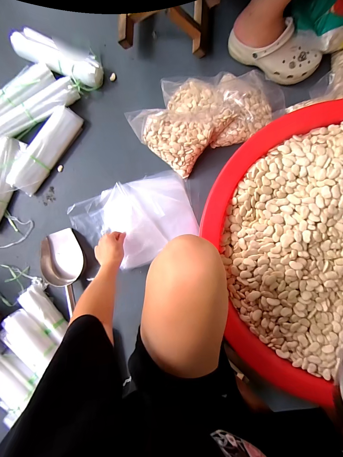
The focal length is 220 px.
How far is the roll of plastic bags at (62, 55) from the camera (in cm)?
66.8
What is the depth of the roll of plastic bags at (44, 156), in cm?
66.7
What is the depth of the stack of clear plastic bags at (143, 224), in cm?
65.8
